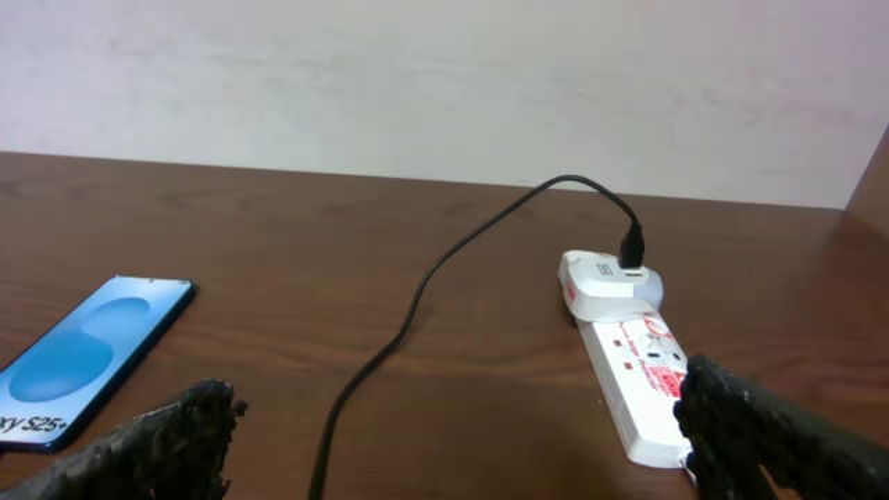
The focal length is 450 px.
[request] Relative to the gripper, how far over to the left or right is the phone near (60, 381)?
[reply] Just about 24 centimeters left.
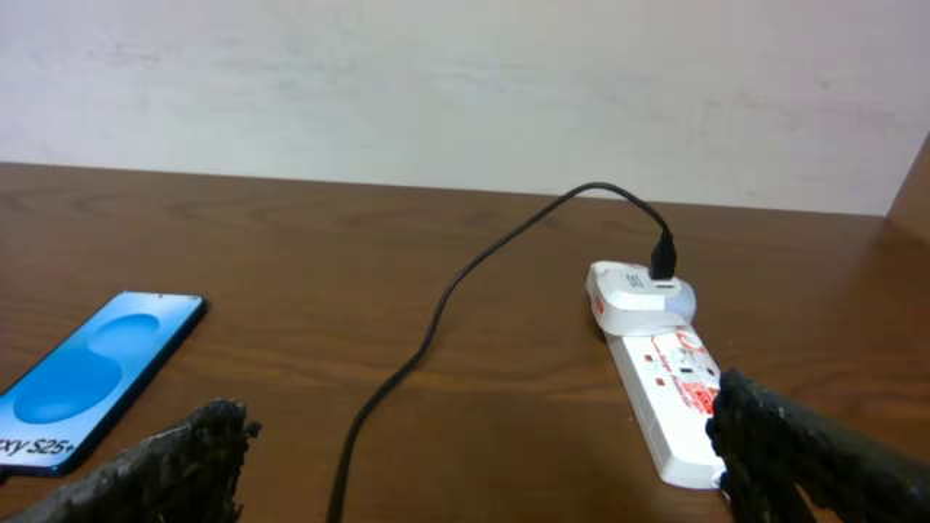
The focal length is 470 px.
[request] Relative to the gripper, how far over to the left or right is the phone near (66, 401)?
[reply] Just about 24 centimeters left.
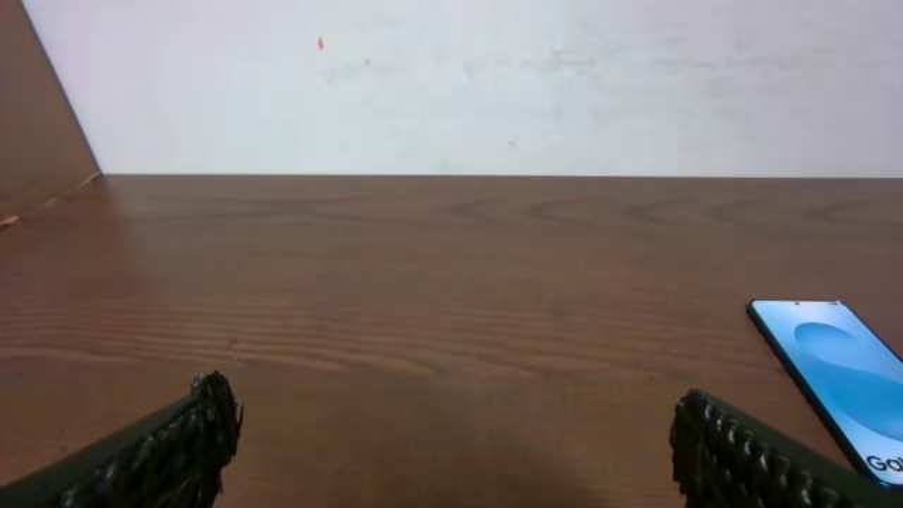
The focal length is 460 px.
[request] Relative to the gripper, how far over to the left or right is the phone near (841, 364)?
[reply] Just about 26 centimeters right.
